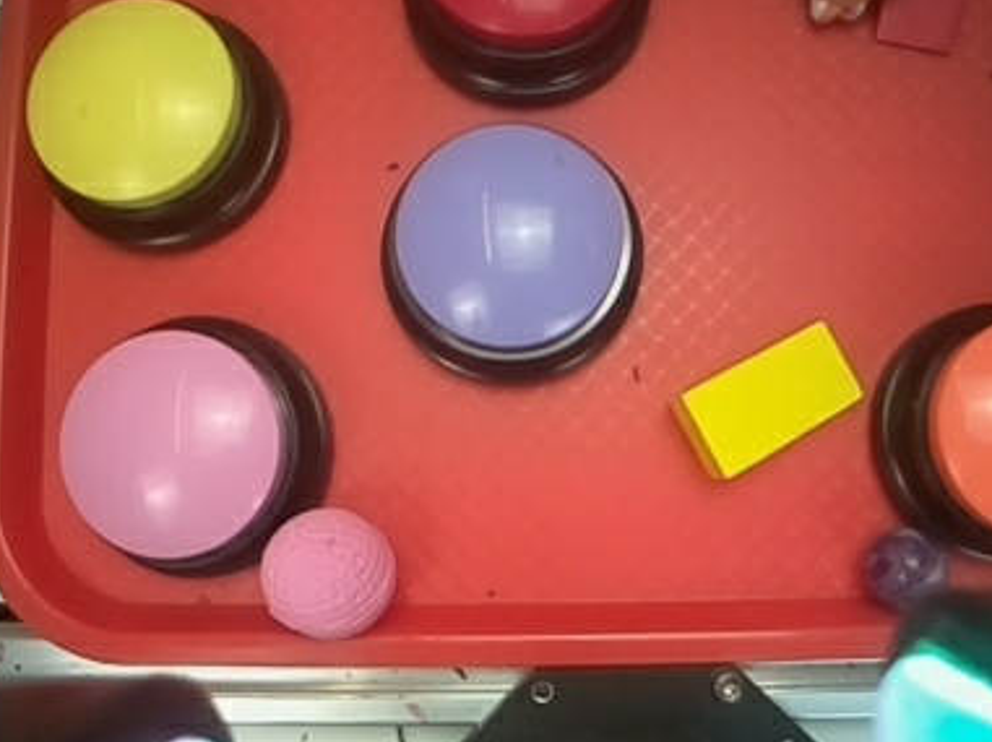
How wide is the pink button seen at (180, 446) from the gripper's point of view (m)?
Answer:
0.070m
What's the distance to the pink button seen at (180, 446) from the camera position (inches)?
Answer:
9.9in
